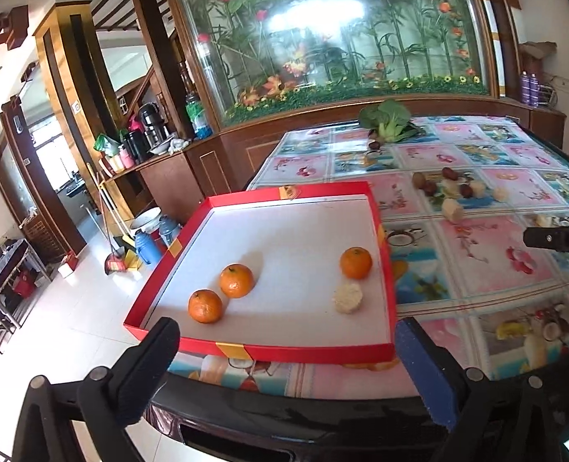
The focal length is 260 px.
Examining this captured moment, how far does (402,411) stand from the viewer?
127mm

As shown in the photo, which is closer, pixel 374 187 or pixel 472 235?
pixel 472 235

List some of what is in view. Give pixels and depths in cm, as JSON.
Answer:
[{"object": "white floor", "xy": [105, 326], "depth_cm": 132.6}]

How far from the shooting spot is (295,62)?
46.83 inches

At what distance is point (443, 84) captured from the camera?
1084mm

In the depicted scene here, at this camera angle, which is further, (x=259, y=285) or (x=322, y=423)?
(x=259, y=285)

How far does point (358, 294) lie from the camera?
20.4cm

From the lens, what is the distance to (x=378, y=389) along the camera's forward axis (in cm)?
14.8

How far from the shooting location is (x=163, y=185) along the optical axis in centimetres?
151.3

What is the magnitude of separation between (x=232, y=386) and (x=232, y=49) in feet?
5.134

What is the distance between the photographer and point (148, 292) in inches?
10.06

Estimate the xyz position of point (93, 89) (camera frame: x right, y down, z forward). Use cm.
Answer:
(-148.8, -114.3, 135.0)

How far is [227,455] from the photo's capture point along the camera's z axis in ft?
0.454

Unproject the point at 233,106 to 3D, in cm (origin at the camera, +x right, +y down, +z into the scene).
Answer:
(-30.2, -75.0, 139.3)

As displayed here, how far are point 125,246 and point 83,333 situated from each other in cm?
85.7

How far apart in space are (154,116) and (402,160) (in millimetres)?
1695

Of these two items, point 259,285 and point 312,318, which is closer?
point 312,318

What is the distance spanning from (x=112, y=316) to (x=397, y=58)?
2410 millimetres
